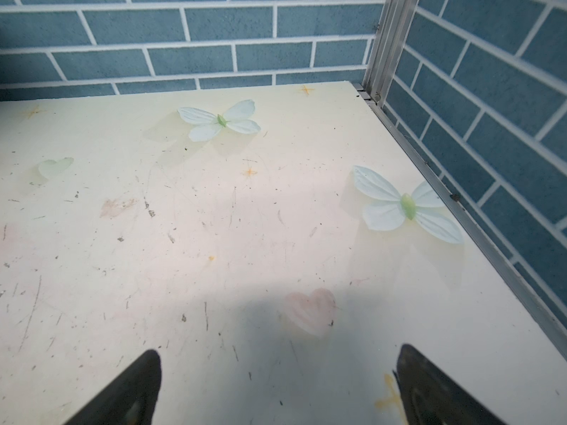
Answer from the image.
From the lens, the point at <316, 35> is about 38.1 centimetres away.
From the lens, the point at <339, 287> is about 18.0 centimetres away.
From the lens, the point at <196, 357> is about 14.5 centimetres away.
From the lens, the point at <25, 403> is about 12.6 centimetres away.
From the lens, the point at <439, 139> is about 33.6 centimetres away.
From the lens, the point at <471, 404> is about 6.6 centimetres away.
